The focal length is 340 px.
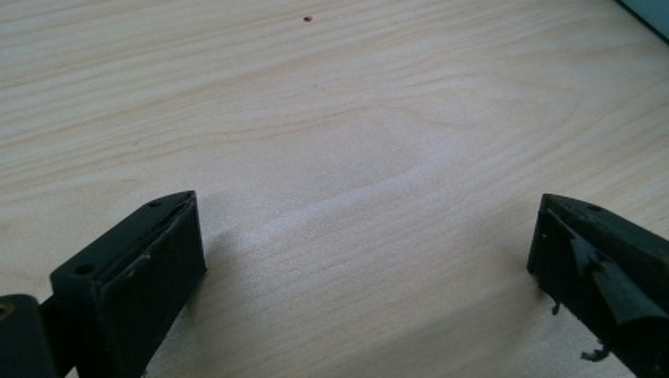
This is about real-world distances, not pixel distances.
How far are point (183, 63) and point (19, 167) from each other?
83 mm

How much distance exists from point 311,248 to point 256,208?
0.090 ft

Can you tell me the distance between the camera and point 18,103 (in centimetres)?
15.6

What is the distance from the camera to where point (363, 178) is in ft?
0.464

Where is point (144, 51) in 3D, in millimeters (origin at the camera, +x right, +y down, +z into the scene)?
(-96, -70, 172)

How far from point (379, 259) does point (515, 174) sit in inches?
2.76

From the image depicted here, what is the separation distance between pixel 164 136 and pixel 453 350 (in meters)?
0.143

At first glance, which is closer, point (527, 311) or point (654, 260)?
point (654, 260)

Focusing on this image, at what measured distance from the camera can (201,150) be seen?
147 millimetres

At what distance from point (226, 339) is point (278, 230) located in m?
0.041

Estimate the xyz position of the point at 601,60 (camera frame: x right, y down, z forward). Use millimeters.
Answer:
(139, -66, 174)

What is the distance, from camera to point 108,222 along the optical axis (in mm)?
132

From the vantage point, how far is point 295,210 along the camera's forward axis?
0.443ft

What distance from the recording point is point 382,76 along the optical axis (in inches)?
6.57

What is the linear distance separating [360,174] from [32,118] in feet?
0.490

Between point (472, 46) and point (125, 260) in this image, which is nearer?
point (125, 260)

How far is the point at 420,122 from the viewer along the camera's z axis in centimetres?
15.5

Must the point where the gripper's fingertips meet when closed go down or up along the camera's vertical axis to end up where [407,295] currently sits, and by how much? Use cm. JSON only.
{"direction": "down", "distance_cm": 3.2}

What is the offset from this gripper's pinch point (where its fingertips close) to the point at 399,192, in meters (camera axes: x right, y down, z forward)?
(0.017, -0.005, 0.027)

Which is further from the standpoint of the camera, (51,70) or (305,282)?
(51,70)

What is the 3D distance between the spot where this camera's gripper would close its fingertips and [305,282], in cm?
3.6

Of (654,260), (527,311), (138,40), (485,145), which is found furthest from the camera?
(138,40)

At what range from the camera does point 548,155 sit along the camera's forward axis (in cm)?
14.8

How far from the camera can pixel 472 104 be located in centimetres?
16.0

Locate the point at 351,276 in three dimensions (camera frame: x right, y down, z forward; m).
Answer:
(0.007, 0.032, 0.124)

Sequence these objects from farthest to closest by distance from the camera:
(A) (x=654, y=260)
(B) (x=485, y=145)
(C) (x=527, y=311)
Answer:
(B) (x=485, y=145) > (C) (x=527, y=311) > (A) (x=654, y=260)

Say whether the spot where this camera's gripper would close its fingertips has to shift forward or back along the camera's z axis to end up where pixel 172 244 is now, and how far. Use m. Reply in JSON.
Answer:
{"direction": "back", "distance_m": 0.032}
